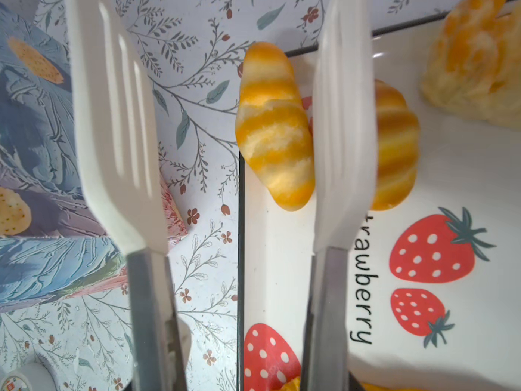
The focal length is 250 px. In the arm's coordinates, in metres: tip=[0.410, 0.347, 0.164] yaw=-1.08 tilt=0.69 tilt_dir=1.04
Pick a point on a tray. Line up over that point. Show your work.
Tray: pixel (509, 175)
Where the gripper would land: (303, 296)
Offset right in the image ≈ 0.143 m
Offset up in the image ≈ 0.086 m
Image right, in the arm's axes = (cos(yaw), sin(yaw)) = (cos(-1.08), sin(-1.08)) = (0.471, -0.882)
Image up, in the arm's axes = (-sin(yaw), cos(yaw)) = (0.882, 0.471)
Move = offset right × image right + offset up × image up = 0.143 × (0.471, -0.882) + 0.086 × (0.882, 0.471) = (0.143, -0.086) m
New position = tip + move = (0.410, 0.347) + (0.143, -0.086) = (0.553, 0.261) m
Length of the move = √(0.143² + (-0.086)²) = 0.167 m
Lined up already (within 0.02 m)? 0.167 ≥ 0.02, so no
